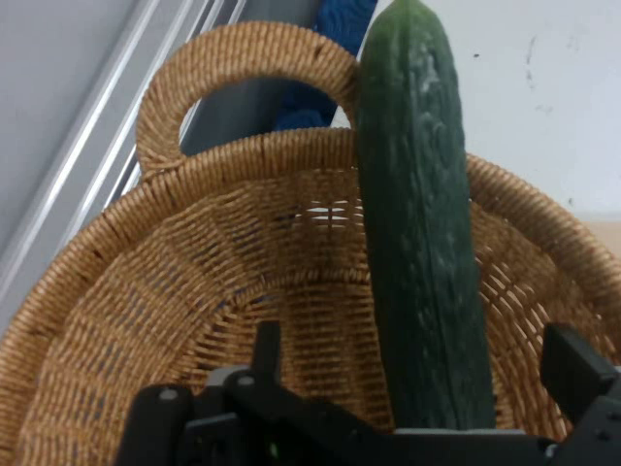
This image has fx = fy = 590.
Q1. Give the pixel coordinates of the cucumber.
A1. <420, 223>

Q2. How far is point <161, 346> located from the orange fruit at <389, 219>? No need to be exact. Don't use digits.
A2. No orange fruit in view

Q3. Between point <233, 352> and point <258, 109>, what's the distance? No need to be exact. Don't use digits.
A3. Four hundred millimetres

